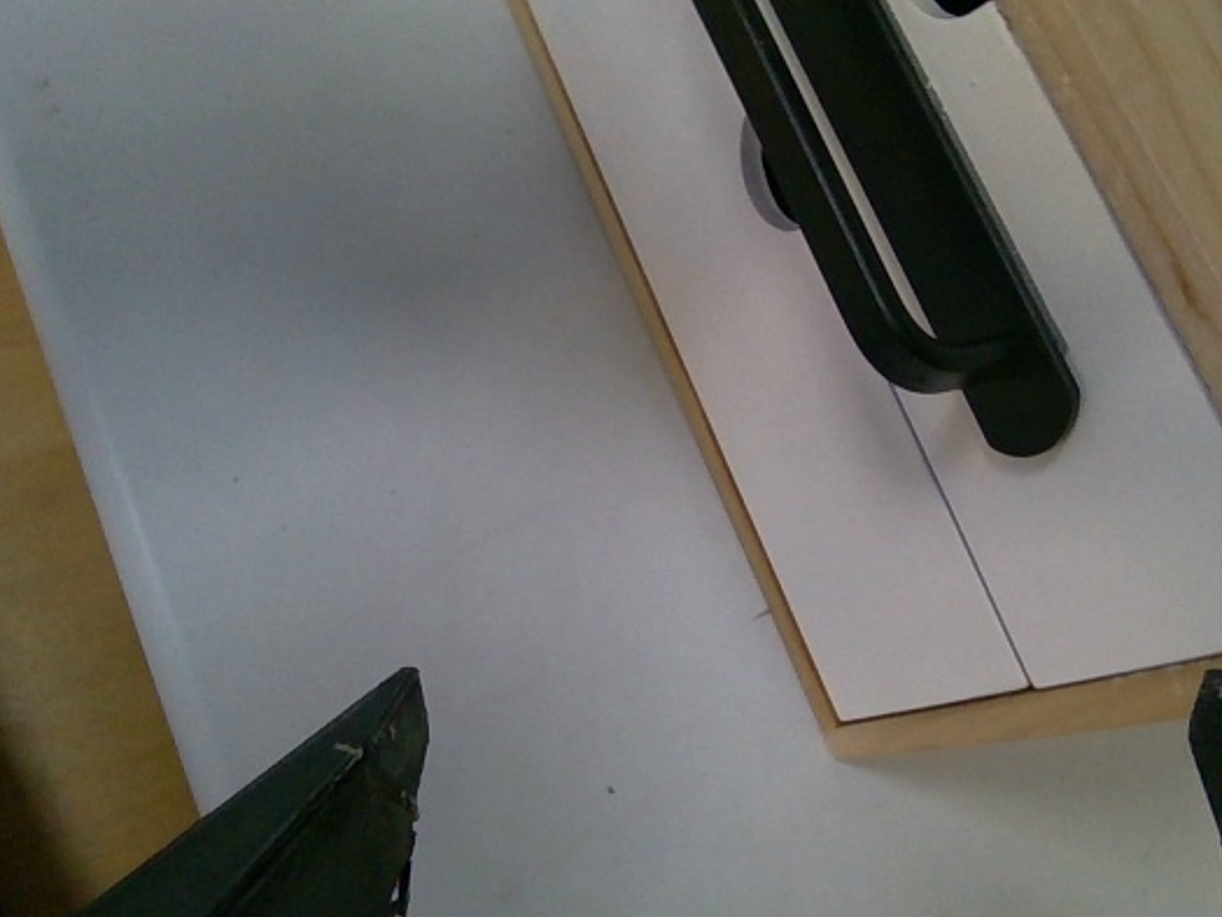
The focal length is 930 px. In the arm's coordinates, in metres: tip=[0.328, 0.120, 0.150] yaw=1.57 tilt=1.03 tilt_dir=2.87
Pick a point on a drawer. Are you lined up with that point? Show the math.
Drawer: at (1162, 500)
Where the gripper would land if it went straight down: (446, 844)
Offset right in the picture: about 0.102 m
Offset up in the picture: about 0.056 m
Picture right, in the arm's axes = (cos(yaw), sin(yaw)) = (cos(1.57), sin(1.57)) = (0.001, 1.000)
Picture up, in the arm's axes = (-sin(yaw), cos(yaw)) = (-1.000, 0.001)
Move = offset right * picture right + offset up * picture up = 0.102 * (0.001, 1.000) + 0.056 * (-1.000, 0.001) = (-0.056, 0.102) m
Target = tip + move = (0.328, 0.120) + (-0.056, 0.102) = (0.272, 0.222) m
Length of the move = sqrt((-0.056)^2 + 0.102^2) = 0.116 m
Lined up (within 0.02 m)? 0.116 >= 0.02, so no
